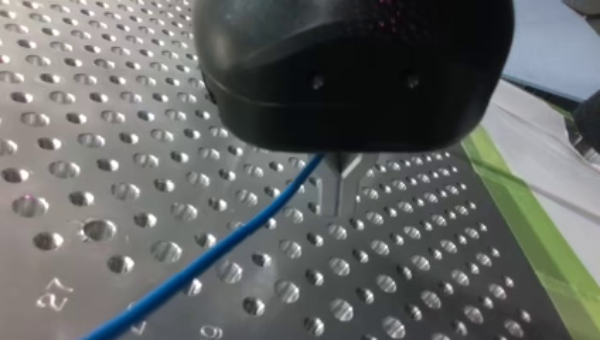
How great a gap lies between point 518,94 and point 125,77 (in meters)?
0.648

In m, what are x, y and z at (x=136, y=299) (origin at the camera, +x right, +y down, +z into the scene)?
(-0.045, 0.031, 0.115)

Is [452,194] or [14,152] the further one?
[452,194]

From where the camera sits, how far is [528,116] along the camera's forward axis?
61.8 cm

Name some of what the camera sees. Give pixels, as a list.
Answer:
- black housing (354,72)

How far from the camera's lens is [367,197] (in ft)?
0.690

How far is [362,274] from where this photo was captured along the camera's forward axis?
0.535 ft

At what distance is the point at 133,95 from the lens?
19.4 cm

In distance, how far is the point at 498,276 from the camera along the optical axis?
204 millimetres

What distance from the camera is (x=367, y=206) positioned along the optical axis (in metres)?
0.204

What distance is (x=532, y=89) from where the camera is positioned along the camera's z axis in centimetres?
76.5

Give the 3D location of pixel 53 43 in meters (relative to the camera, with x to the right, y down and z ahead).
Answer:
(-0.117, -0.065, 0.200)

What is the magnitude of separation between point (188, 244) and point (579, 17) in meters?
1.229

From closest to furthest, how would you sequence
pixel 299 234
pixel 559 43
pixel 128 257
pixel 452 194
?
pixel 128 257
pixel 299 234
pixel 452 194
pixel 559 43

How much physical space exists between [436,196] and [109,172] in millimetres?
171

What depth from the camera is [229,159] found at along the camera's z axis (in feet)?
0.608
